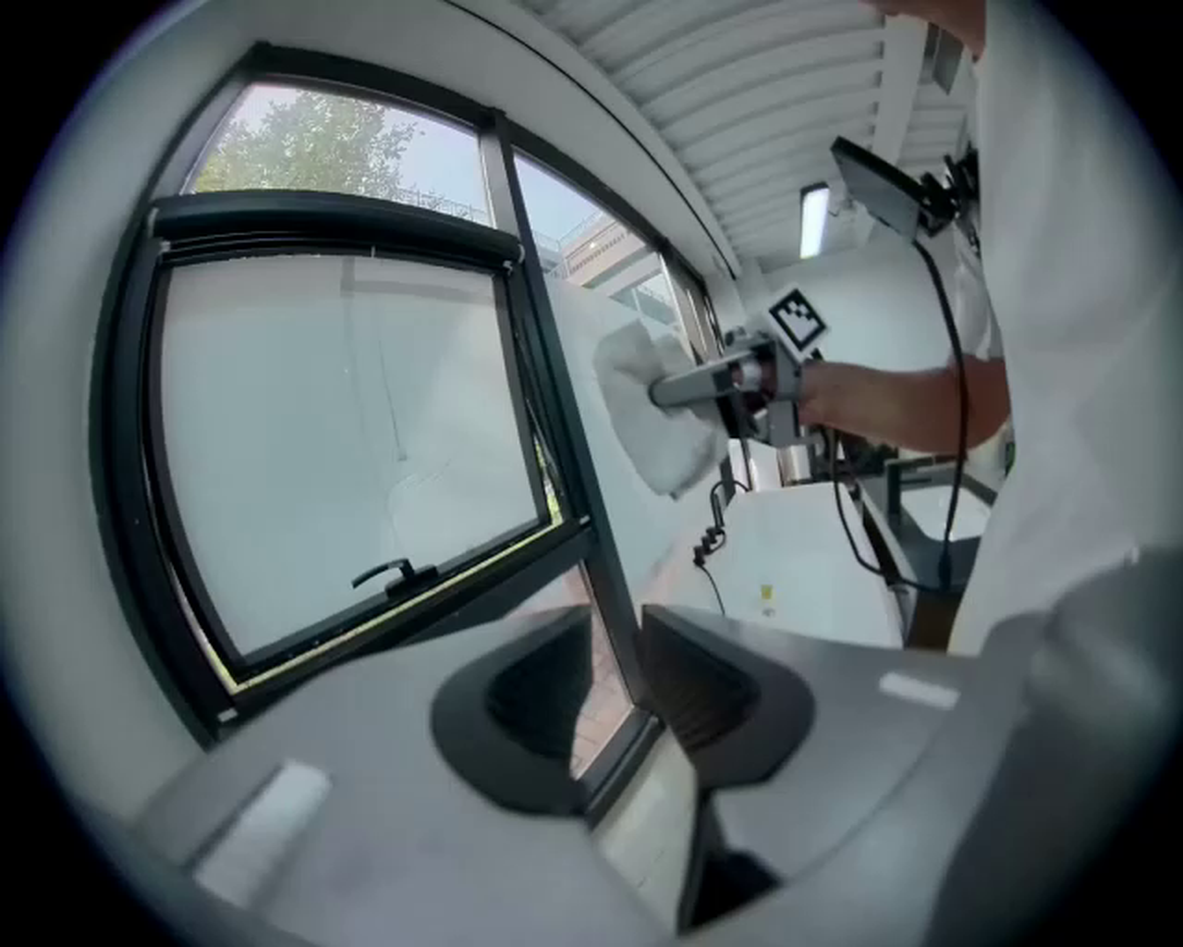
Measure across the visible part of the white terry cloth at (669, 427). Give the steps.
Actual span: about 15.9 cm
Opposite edges: (618, 329), (698, 482)
Span in the image = sqrt((698 - 618)^2 + (482 - 329)^2) = 173 px
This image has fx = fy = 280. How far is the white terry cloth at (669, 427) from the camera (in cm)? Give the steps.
Distance = focal length * actual span / span in the image = 280 * 15.9 / 173 = 25.7 cm
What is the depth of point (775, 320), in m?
0.20
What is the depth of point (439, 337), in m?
0.54
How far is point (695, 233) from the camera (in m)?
1.79
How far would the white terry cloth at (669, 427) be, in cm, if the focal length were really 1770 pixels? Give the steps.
Distance = focal length * actual span / span in the image = 1770 * 15.9 / 173 = 162.7 cm
